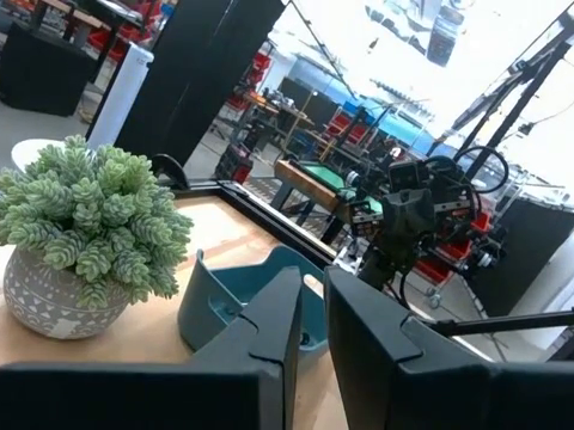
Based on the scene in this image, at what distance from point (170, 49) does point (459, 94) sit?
3389mm

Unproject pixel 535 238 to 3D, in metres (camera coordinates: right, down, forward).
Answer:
(2.861, 0.269, 4.470)

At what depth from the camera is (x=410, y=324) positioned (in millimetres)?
71

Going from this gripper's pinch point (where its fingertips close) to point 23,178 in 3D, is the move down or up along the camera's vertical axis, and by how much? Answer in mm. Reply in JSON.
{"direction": "up", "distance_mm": 47}

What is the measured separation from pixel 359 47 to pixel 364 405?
213.14 inches

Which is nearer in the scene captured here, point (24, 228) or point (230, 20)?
point (24, 228)

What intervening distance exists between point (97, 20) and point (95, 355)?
13.926 ft

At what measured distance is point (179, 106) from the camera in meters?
3.131

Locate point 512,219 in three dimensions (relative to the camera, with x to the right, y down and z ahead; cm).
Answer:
(269.5, 5.0, 464.2)

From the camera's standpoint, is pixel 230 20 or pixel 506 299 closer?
pixel 230 20

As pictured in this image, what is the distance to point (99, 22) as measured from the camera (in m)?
3.719

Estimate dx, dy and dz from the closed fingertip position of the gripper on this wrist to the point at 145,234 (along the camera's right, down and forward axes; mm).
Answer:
(-109, -6, 165)

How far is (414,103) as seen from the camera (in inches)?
188.57

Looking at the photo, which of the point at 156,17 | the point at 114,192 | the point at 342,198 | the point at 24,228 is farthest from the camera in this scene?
the point at 156,17

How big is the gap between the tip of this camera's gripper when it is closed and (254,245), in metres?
0.591

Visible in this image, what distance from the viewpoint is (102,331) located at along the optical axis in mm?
307

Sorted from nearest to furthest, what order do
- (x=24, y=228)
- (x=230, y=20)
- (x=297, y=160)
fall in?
(x=24, y=228), (x=297, y=160), (x=230, y=20)

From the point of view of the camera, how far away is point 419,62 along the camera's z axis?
4736 millimetres

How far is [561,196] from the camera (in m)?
4.357

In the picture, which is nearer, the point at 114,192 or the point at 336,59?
the point at 114,192

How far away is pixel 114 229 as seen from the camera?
0.868 feet

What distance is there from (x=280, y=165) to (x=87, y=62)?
8.300ft

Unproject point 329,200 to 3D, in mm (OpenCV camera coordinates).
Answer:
(205, -72, 1885)

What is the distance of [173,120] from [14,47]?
52.07 inches

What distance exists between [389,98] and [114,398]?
17.198ft

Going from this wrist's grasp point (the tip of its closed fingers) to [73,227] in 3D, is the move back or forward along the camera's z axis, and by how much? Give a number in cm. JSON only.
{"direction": "forward", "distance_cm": 14.5}

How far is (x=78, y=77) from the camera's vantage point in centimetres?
339.6
